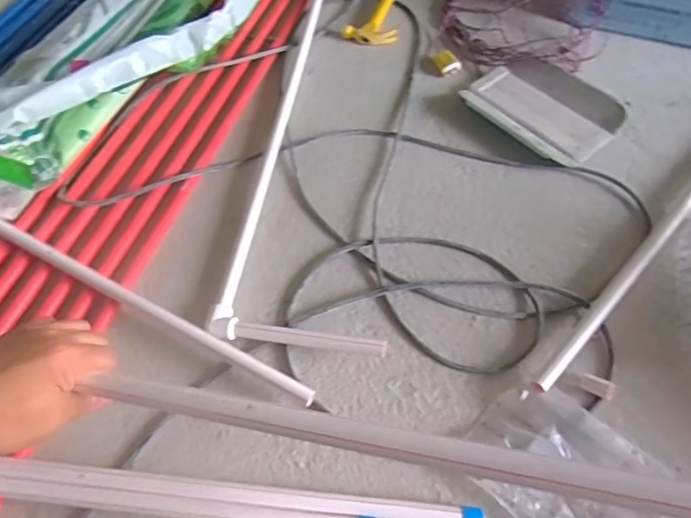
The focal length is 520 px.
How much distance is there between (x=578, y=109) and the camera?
87.9 centimetres

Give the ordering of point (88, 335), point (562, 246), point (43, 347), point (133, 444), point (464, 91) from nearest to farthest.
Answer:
point (43, 347) → point (88, 335) → point (133, 444) → point (562, 246) → point (464, 91)

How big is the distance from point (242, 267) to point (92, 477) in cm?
31.3

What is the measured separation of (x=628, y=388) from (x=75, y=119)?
0.90 meters

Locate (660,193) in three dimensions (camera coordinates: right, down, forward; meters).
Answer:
(0.491, -0.102, 0.818)

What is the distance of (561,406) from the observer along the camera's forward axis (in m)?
0.63

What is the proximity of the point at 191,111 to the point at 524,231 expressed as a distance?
0.61 m

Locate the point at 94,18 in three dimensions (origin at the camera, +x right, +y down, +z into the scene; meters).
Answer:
(-0.462, -0.441, 0.943)

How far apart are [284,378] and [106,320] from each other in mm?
269

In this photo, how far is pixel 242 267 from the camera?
29.34 inches

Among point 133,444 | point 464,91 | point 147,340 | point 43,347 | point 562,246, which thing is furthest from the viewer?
point 464,91

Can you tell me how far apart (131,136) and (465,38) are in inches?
25.54

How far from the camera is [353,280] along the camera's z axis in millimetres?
744

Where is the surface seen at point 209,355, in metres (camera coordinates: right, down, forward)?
(-0.177, 0.124, 0.677)

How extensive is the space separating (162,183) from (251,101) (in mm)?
236

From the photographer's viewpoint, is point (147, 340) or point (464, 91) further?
point (464, 91)

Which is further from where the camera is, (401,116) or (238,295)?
(401,116)

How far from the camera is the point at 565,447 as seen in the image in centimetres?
60.0

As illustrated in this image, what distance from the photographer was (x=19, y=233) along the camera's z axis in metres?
0.74

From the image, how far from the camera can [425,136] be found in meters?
0.89

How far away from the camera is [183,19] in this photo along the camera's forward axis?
99.1 cm

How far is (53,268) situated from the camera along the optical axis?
74.2cm

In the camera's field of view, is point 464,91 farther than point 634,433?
Yes
